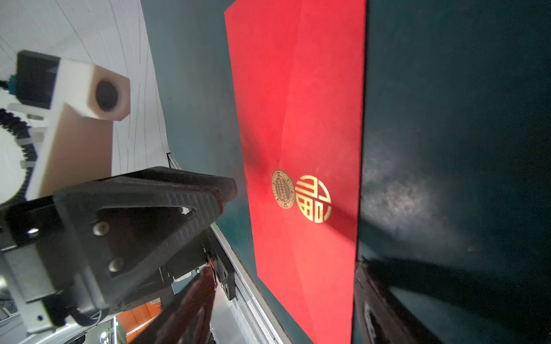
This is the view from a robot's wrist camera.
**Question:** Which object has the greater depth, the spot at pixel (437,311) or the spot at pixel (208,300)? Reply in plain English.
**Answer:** The more distant is the spot at pixel (208,300).

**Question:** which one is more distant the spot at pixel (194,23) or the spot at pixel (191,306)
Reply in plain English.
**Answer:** The spot at pixel (194,23) is deeper.

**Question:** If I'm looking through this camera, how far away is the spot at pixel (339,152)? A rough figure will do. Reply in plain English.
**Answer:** I'd estimate 9 cm.

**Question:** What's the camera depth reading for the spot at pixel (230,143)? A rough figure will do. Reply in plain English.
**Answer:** About 18 cm.

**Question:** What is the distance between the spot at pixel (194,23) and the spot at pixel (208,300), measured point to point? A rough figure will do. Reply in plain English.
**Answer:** Looks like 22 cm.

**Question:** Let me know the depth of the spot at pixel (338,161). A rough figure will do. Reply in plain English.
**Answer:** Roughly 9 cm from the viewpoint.

